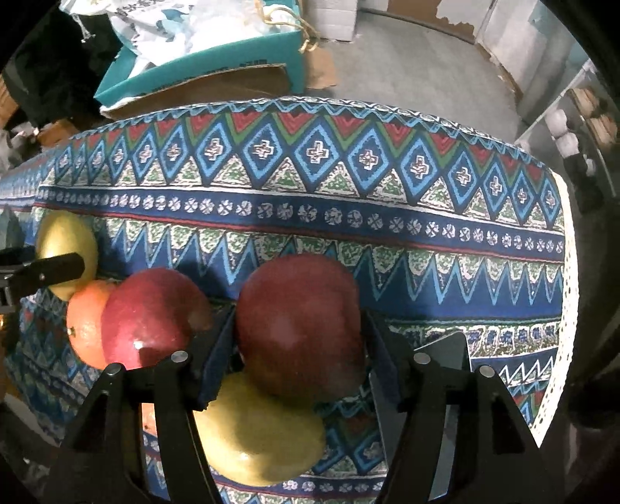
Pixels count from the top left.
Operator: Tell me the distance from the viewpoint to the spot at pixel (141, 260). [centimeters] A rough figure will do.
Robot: 16 cm
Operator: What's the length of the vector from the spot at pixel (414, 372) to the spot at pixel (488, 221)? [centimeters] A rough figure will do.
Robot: 14 cm
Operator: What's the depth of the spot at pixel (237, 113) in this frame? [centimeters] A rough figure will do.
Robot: 15 cm
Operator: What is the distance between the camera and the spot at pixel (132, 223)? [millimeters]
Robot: 160 mm
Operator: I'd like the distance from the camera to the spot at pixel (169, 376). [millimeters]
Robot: 64 mm
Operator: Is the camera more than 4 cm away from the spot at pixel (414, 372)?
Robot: Yes
